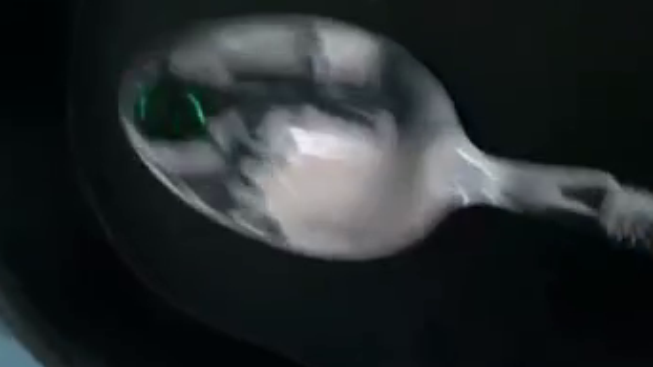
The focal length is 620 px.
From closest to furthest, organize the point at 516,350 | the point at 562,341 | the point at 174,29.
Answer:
the point at 516,350
the point at 562,341
the point at 174,29

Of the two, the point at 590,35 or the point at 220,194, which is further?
the point at 220,194

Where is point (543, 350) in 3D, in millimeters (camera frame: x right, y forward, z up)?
(41, 111, -32)

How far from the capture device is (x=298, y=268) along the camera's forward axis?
0.136 m

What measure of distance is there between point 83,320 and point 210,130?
0.182ft

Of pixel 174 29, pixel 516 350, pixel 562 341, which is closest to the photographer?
pixel 516 350

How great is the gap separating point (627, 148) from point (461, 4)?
3.9cm

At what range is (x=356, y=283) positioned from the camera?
0.424 feet

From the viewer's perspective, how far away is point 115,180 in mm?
156

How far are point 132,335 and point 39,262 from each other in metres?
0.027

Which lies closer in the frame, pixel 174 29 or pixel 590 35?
pixel 590 35

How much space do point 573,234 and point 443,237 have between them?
0.025m

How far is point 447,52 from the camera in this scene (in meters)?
0.114

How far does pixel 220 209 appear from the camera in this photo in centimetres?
13.0

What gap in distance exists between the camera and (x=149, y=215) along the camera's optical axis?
5.99 inches

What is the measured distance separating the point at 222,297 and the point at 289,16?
0.208 feet

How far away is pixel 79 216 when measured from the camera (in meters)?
0.158

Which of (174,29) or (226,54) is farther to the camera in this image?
(174,29)

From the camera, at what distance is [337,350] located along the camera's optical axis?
0.439ft

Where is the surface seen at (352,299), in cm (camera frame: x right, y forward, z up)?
(0.6, 13.0, -2.5)

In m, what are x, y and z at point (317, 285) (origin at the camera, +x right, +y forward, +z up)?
(-0.002, 0.134, -0.022)

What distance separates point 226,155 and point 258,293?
0.034 meters

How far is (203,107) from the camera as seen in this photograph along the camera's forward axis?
0.125m
